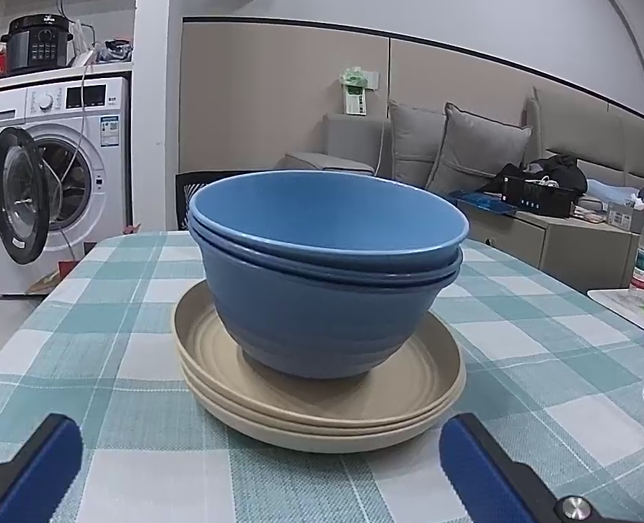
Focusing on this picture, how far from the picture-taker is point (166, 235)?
688 mm

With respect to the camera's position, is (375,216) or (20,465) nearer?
(20,465)

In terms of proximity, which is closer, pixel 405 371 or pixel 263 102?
pixel 405 371

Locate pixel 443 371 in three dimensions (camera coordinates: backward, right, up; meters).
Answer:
(-0.282, 0.086, -0.075)

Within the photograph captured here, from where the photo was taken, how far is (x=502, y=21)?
6.933 feet

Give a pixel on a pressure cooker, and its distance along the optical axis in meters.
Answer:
(37, 42), 1.223 meters

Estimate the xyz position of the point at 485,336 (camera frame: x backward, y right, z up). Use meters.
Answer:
(-0.394, 0.162, -0.070)

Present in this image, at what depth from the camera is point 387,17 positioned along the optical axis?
1989 mm

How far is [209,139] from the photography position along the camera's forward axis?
196.8cm

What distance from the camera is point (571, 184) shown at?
1637 mm

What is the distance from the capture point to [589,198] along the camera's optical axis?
1.691m

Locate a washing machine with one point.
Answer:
[63,170]

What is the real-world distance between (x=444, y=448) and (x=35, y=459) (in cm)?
10.6

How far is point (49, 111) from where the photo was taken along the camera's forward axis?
1.233 meters

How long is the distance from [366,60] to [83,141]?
4.635ft

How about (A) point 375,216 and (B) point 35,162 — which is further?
(B) point 35,162

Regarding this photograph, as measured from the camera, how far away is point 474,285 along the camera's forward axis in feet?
1.768

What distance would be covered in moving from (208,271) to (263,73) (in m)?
1.946

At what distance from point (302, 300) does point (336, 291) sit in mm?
17

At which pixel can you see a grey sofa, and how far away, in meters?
(352, 136), 1.975 meters
